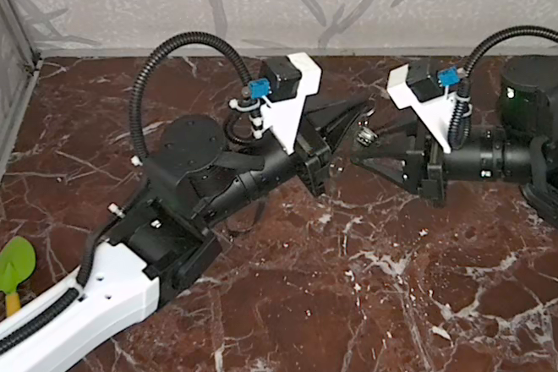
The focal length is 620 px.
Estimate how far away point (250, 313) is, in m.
0.907
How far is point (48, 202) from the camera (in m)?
1.030
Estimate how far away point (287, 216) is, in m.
1.010
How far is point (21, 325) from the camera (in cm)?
46.5
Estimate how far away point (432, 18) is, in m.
1.218
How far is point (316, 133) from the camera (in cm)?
60.0
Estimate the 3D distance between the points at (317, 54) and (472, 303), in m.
0.570
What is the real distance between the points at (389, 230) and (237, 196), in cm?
46.8
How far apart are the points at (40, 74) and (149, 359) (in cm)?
62.1
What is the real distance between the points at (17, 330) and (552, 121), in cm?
46.4
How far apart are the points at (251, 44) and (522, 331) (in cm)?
72.0
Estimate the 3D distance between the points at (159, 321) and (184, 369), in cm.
8.1
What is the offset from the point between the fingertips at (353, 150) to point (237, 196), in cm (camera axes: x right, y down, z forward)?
-11.8, 3.8, -8.6
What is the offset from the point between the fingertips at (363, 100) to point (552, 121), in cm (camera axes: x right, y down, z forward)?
15.4, 2.0, -10.4
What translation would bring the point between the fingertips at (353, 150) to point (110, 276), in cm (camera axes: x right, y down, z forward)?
-21.8, 9.5, -15.4
